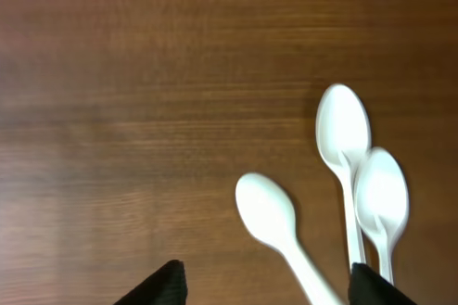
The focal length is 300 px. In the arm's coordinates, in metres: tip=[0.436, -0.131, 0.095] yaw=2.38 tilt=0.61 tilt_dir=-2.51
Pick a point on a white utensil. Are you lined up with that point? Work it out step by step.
White utensil: pixel (264, 205)
Where the gripper would land if lowered vertically: (247, 244)
Error right in the picture ≈ 0.012 m
Error up in the picture ≈ 0.027 m
Picture right, in the arm's axes = (cos(yaw), sin(yaw)) = (cos(2.38), sin(2.38)) = (-0.724, 0.690)
Picture up, in the arm's axes = (-sin(yaw), cos(yaw)) = (-0.690, -0.724)
Move = error right × picture right + error up × picture up = 0.012 × (-0.724, 0.690) + 0.027 × (-0.690, -0.724) = (-0.027, -0.011) m
Goal = tip + move = (0.436, -0.131) + (-0.027, -0.011) = (0.409, -0.142) m
Distance to move = √((-0.027)² + (-0.011)²) = 0.029 m
Lined up (within 0.02 m)? 0.029 ≥ 0.02, so no
